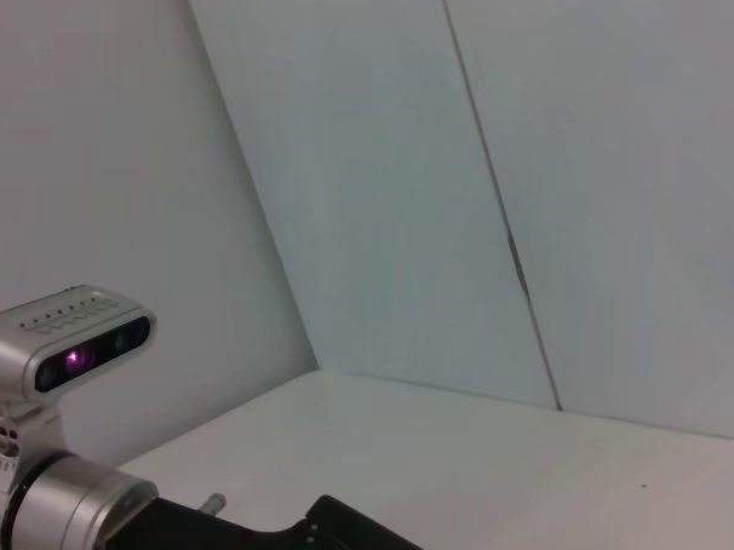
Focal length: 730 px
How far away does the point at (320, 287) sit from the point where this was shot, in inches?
33.4in
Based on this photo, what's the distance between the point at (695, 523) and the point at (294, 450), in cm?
37.6cm
